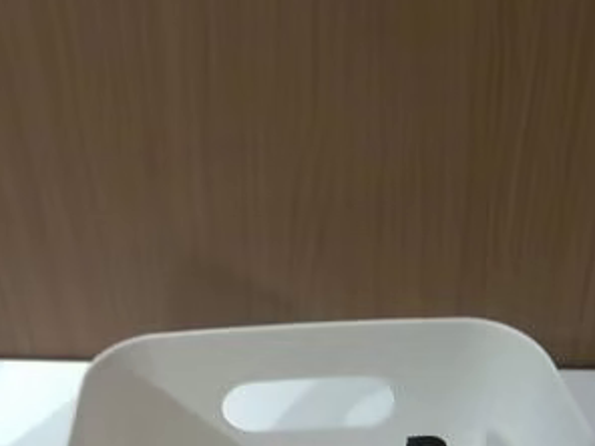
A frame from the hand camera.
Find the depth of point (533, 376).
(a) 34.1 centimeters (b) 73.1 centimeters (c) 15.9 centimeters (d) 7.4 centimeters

a

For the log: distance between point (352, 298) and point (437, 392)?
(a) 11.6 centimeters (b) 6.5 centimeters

a

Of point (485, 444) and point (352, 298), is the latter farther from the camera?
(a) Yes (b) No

a

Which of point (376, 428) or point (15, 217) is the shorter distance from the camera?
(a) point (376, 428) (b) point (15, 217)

a

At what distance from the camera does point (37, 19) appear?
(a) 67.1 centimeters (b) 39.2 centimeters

b

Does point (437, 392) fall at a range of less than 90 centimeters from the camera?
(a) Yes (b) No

a

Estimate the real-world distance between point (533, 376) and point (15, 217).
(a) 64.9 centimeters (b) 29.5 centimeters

b

